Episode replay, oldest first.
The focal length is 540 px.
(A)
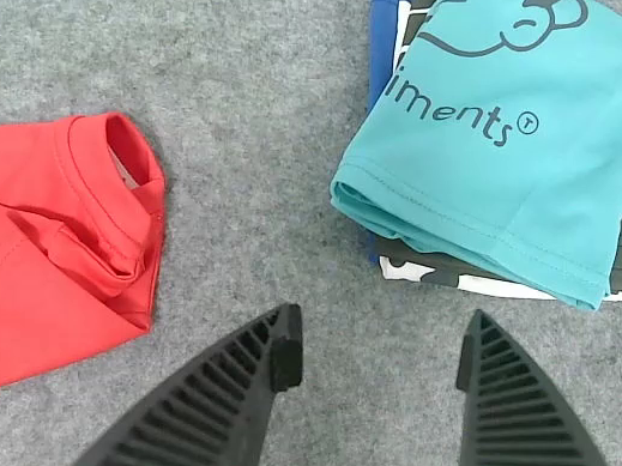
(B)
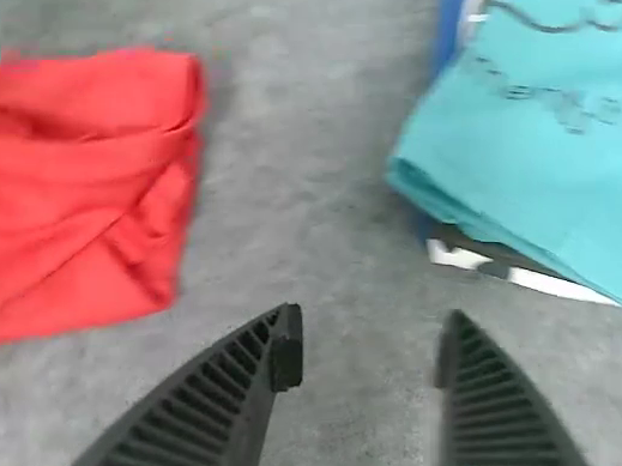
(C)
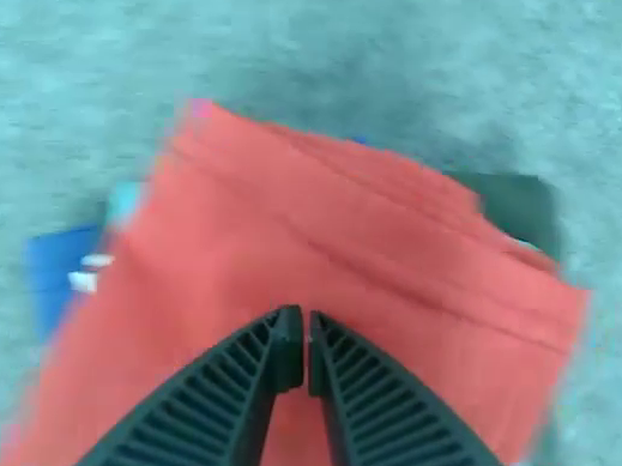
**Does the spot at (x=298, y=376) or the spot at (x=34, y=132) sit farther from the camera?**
Farther: the spot at (x=34, y=132)

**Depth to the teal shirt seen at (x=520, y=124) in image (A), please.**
About 27 cm.

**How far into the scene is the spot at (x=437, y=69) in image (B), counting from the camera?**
I'd say 29 cm.

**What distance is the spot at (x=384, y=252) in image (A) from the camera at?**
The camera is 28 cm from the spot at (x=384, y=252) in image (A).

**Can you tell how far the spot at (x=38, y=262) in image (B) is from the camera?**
Its depth is about 26 cm.

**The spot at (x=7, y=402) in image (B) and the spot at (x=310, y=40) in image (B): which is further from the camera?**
The spot at (x=310, y=40) in image (B) is the more distant one.

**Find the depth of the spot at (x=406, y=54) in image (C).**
I'd say 25 cm.

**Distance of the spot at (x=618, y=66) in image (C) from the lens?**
25 cm.

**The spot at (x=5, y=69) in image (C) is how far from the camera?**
It's roughly 23 cm from the lens.

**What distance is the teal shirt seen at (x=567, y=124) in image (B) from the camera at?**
24 cm or so.

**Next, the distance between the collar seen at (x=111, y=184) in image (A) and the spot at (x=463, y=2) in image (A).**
Just about 20 cm.

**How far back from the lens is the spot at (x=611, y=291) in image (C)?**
That's 24 cm.

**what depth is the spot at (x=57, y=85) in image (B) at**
It's 26 cm away.

